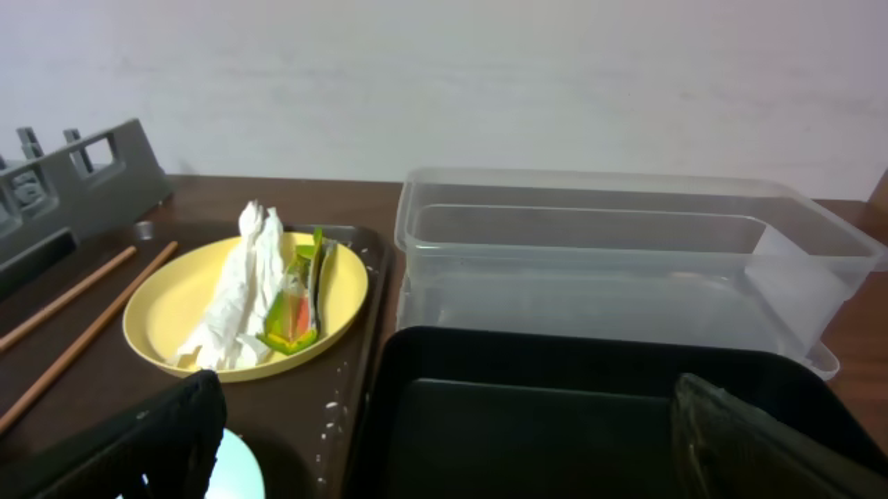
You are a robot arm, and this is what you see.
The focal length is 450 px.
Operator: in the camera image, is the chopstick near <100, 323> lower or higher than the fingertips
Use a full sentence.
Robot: In the camera image, the chopstick near <100, 323> appears higher than the fingertips.
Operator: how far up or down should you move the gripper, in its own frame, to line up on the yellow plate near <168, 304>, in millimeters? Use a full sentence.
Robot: For the arm to point straight at the yellow plate near <168, 304>, its up/down shift in the gripper's own frame is 124 mm down.
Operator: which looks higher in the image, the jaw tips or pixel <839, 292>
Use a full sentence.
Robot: Pixel <839, 292> is higher in the image.
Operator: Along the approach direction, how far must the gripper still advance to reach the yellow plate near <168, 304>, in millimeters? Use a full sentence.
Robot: Measured along the approach axis, the fingertips are short of the yellow plate near <168, 304> by 241 mm.
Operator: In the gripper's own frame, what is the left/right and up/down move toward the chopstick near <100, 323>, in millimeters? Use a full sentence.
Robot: The in-plane displacement from the gripper axis to the chopstick near <100, 323> amounts to 265 mm left and 126 mm down.
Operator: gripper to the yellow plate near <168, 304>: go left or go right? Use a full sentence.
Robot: In this image, the yellow plate near <168, 304> sits on the gripper's left.
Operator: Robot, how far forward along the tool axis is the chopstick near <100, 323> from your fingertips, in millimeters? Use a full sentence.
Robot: The approach-axis offset between the TCP and the chopstick near <100, 323> is 217 mm.
